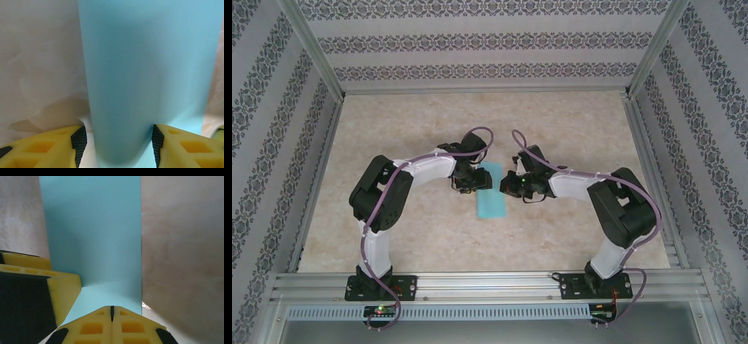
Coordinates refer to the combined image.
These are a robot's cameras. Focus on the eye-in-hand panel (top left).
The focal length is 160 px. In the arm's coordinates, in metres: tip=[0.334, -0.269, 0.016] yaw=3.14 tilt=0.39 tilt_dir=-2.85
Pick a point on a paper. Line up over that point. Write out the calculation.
Paper: at (150, 48)
Spot straight below the gripper: (116, 128)
Error right in the image ≈ 0.020 m
Error up in the image ≈ 0.047 m
Image right, in the arm's axes = (cos(yaw), sin(yaw)) = (cos(3.14), sin(3.14)) = (-1.000, 0.002)
Image up, in the arm's axes = (-sin(yaw), cos(yaw)) = (-0.002, -1.000)
Move = error right × image right + error up × image up = 0.020 × (-1.000, 0.002) + 0.047 × (-0.002, -1.000) = (-0.020, -0.047) m
Goal = tip + move = (0.334, -0.269) + (-0.020, -0.047) = (0.314, -0.316) m
Length of the move = √((-0.020)² + (-0.047)²) = 0.051 m
Lined up before moving (within 0.02 m)? 0.051 ≥ 0.02, so no
